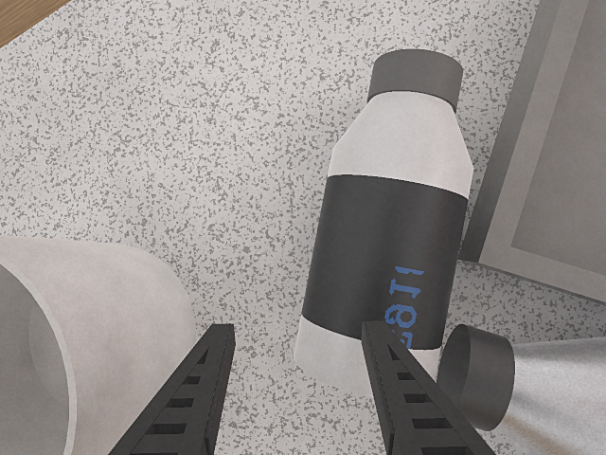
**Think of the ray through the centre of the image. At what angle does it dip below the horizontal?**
83°

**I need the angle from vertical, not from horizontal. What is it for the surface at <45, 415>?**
3°

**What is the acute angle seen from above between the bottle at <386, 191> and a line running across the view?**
79°

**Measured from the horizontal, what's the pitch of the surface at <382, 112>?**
41°

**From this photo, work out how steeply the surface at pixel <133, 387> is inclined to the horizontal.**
88°

